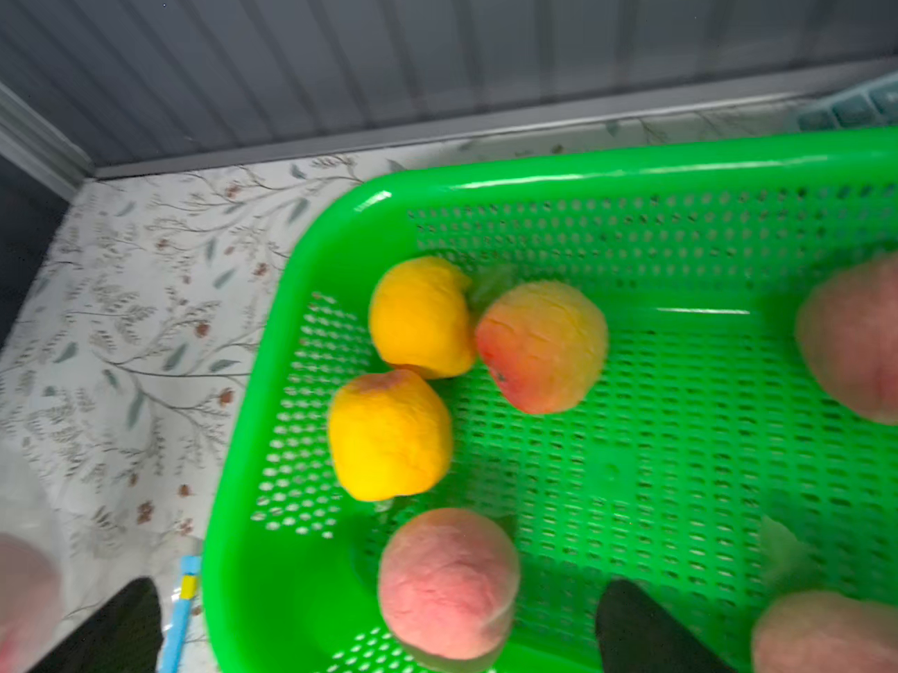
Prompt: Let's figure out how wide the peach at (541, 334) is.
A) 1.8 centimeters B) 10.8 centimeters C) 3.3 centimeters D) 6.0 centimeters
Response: D) 6.0 centimeters

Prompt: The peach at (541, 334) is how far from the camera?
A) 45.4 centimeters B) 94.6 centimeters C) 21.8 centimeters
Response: C) 21.8 centimeters

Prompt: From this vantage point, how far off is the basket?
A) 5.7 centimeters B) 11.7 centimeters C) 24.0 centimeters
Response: C) 24.0 centimeters

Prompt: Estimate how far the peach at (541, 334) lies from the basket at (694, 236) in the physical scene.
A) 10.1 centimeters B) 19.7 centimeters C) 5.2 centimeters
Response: A) 10.1 centimeters

